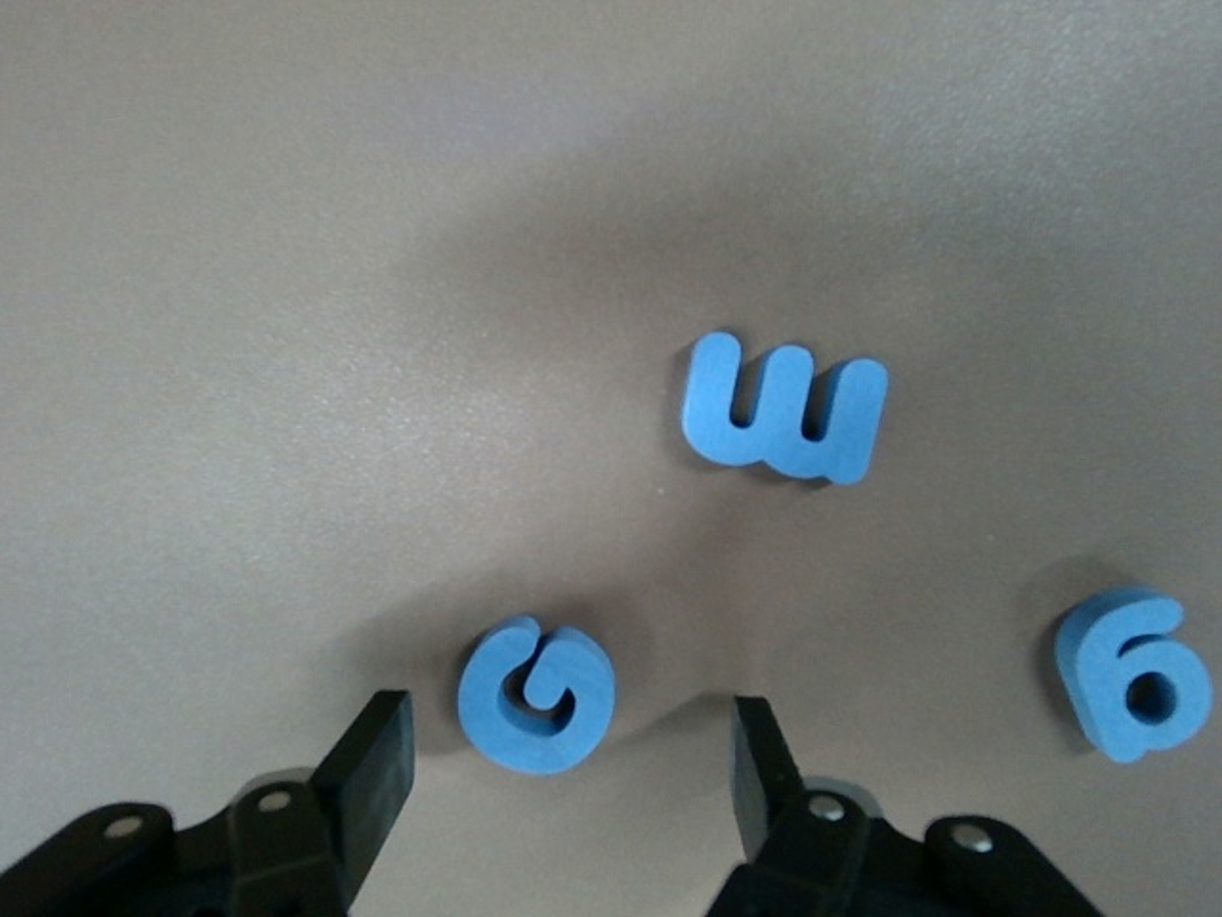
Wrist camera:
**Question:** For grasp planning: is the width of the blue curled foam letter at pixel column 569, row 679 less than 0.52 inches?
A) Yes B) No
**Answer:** B

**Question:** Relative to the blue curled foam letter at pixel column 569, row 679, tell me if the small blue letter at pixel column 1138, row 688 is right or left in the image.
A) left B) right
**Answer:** B

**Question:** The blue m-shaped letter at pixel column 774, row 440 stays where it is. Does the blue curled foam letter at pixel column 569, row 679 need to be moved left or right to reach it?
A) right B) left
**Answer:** A

